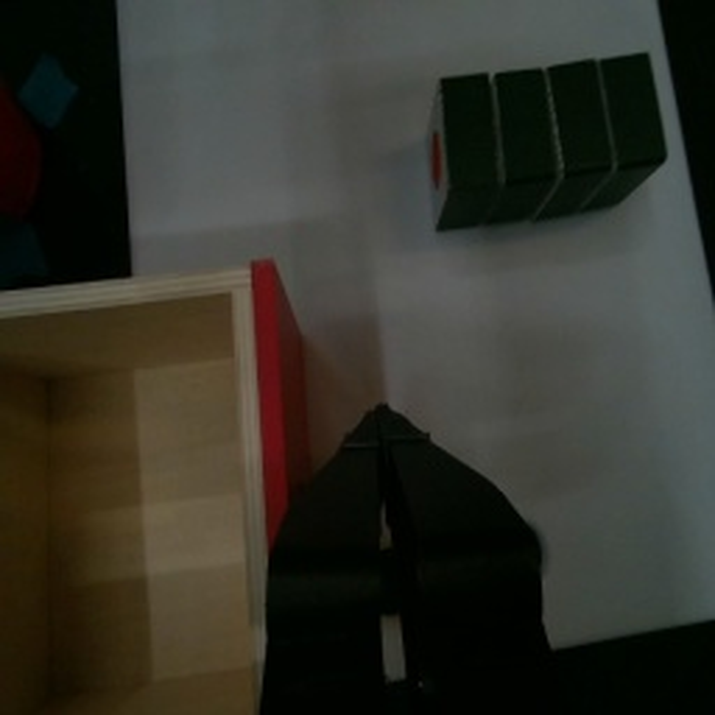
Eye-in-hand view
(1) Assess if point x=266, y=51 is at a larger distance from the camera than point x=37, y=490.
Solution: yep
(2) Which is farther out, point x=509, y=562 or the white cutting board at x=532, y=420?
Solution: the white cutting board at x=532, y=420
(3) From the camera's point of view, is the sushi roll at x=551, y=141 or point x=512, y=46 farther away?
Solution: point x=512, y=46
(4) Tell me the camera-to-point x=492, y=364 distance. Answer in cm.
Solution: roughly 18.5 centimetres
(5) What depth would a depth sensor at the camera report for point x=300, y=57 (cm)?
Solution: roughly 20.2 centimetres
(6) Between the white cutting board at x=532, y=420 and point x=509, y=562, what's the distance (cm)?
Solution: roughly 11.7 centimetres
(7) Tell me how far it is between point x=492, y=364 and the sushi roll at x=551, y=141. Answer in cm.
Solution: roughly 6.9 centimetres
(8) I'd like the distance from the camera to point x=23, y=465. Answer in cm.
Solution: roughly 16.5 centimetres
